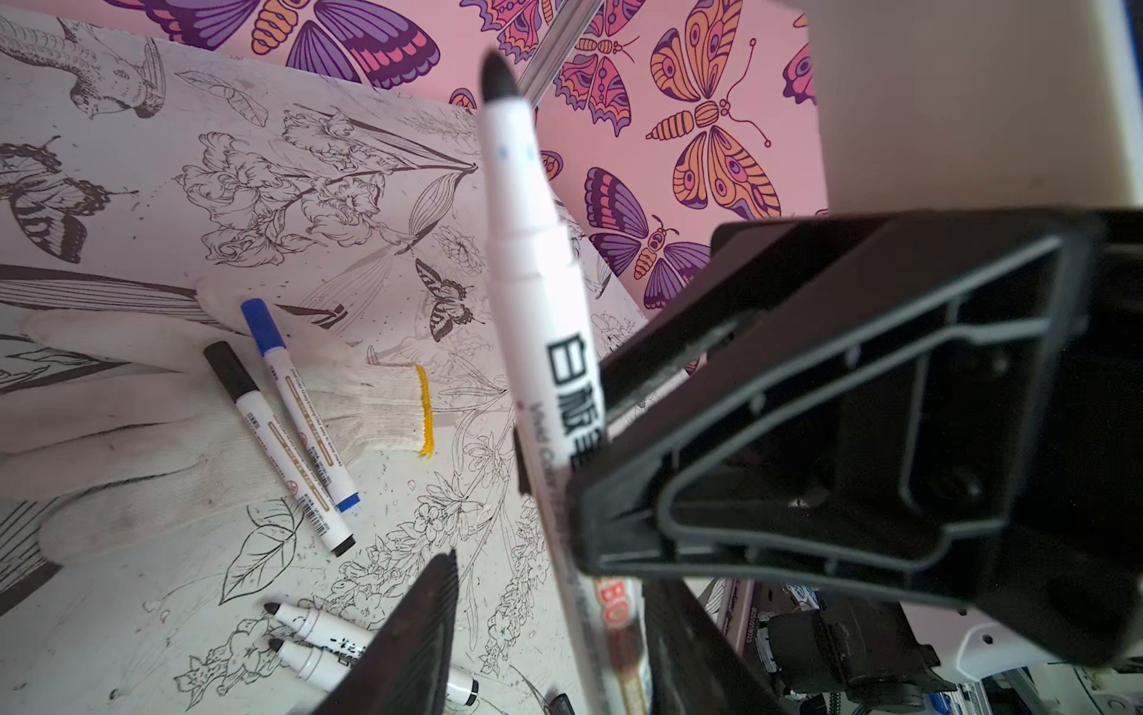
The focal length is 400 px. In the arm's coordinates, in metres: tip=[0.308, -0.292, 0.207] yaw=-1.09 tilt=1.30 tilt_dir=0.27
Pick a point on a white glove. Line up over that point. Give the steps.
White glove: pixel (155, 434)
Spot straight below the gripper: (335, 673)
Error right in the image ≈ -0.122 m
Error up in the image ≈ 0.085 m
Image right, in the arm's axes = (cos(yaw), sin(yaw)) = (cos(-1.09), sin(-1.09)) = (0.462, -0.887)
Image up, in the arm's axes = (-sin(yaw), cos(yaw)) = (0.887, 0.462)
Move = error right * image right + error up * image up = -0.122 * (0.462, -0.887) + 0.085 * (0.887, 0.462) = (0.019, 0.147) m
New position = tip + move = (0.308, -0.292) + (0.019, 0.147) = (0.327, -0.145) m
Length of the move = sqrt(0.019^2 + 0.147^2) = 0.148 m
Already lined up (within 0.02 m)? 0.148 >= 0.02, so no
